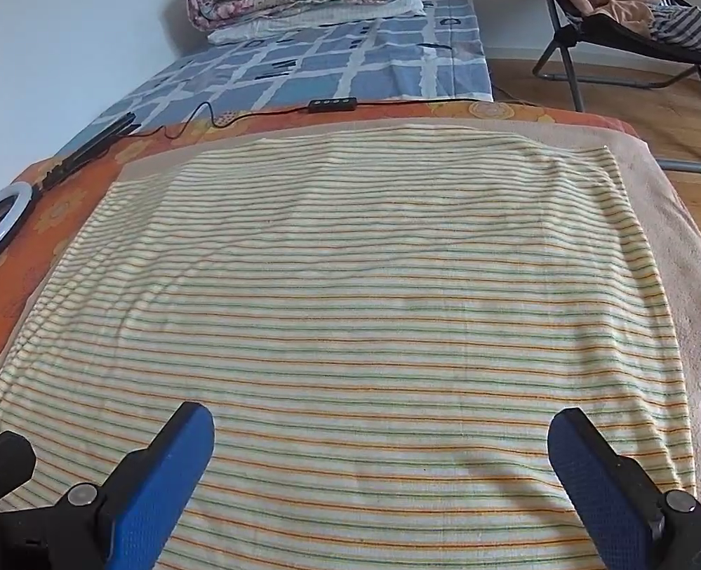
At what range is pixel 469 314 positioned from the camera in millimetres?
279

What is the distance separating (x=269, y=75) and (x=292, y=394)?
0.779m

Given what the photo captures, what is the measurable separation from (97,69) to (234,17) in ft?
1.509

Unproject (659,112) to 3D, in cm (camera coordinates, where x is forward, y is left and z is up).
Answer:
(110.8, -104.3, 59.3)

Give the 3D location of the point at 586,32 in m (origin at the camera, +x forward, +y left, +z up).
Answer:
(0.740, -0.521, 0.570)

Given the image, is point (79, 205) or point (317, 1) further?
point (317, 1)

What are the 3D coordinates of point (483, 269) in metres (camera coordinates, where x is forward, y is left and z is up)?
(0.302, -0.096, 0.011)

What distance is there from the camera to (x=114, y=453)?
24.4 cm

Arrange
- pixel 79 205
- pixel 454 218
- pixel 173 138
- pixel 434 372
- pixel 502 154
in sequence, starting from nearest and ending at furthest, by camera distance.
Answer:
pixel 434 372 < pixel 454 218 < pixel 502 154 < pixel 79 205 < pixel 173 138

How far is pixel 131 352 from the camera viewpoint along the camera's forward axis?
30.3 cm

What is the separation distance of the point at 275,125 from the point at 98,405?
1.416 ft

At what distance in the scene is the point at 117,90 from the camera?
1042 millimetres

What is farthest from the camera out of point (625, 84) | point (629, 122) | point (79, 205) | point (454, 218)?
point (625, 84)

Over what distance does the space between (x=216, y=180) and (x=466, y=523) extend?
40.2cm

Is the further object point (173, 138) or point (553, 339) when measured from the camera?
point (173, 138)

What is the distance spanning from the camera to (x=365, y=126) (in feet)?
1.545

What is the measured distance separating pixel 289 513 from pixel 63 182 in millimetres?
690

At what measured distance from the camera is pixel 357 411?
0.244 metres

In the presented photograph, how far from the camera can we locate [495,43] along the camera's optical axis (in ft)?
4.916

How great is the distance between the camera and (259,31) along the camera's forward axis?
1.162 m

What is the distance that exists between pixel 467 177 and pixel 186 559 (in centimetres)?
37.2

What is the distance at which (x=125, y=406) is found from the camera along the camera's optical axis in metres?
0.269

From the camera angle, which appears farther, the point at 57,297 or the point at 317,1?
the point at 317,1
